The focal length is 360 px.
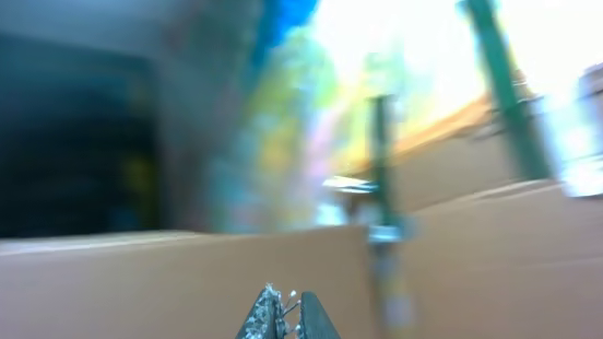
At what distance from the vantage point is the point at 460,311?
0.603 m

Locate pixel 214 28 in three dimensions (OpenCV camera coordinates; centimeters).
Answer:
(-35.7, -57.6, 145.9)

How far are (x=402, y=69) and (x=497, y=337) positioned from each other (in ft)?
1.648

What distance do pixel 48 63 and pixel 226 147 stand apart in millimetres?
1120

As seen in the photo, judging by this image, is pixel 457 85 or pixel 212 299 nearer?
pixel 212 299

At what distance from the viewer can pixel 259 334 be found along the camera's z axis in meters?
0.067

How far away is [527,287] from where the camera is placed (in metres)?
0.514

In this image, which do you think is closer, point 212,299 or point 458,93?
point 212,299

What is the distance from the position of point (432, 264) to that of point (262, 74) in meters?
0.808

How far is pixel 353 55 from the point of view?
2.732ft

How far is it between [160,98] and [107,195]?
0.588 meters

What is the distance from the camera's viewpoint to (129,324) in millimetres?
435

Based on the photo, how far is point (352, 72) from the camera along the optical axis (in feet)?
2.739

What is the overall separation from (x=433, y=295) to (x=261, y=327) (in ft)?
2.169

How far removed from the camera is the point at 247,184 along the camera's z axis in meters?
1.282

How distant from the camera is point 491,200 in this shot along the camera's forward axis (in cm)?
55.7

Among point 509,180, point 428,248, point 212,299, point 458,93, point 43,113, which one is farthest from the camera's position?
point 43,113

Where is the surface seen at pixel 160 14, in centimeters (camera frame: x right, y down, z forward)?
(-65.3, -71.2, 163.0)

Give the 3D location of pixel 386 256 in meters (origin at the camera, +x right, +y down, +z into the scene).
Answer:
(0.157, 0.162, 0.659)

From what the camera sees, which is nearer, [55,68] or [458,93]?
[458,93]

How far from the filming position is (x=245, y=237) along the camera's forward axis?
1.756ft

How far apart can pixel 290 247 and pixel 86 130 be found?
5.583 ft

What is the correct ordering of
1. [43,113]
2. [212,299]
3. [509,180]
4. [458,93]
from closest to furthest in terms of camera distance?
[212,299]
[509,180]
[458,93]
[43,113]
